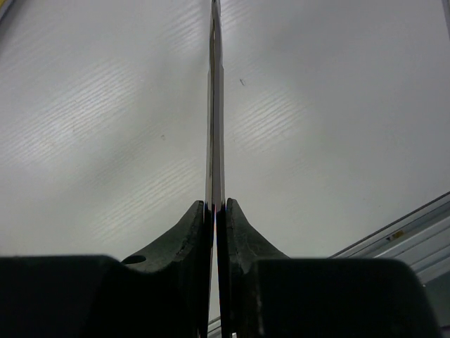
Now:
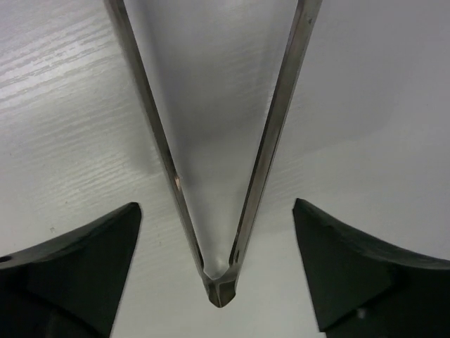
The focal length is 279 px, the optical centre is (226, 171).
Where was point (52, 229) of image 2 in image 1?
[167, 135]
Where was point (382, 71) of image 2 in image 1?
out of view
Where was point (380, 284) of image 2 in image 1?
on the gripper
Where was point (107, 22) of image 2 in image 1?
out of view
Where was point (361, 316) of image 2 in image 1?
on the gripper
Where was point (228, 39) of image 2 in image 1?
out of view
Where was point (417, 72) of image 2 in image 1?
out of view
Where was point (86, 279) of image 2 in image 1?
on the gripper
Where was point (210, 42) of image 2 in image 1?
out of view
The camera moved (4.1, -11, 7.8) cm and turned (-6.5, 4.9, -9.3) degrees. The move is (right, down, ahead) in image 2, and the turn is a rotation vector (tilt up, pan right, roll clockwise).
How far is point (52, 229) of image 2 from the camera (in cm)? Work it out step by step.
In image 1: (167, 135)
Lens distortion: small
Corrected for the turn = (167, 135) rotated by (6.5, -4.9, 9.3) degrees = (150, 90)
Shift in y = 90 - 229 = -139 px
Pixels from centre = 90 - 171 = -81 px
Depth = (focal length * move down - pixels from centre * move ahead) / shift = (279 * (-11) - (-81) * 7.8) / (-139) = (-3069 - (-631.8)) / (-139) = -2437.2 / (-139) = 17.5 cm
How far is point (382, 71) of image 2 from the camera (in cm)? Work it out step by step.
In image 1: out of view, so can't triangulate
Depth by eye: about 15.2 cm
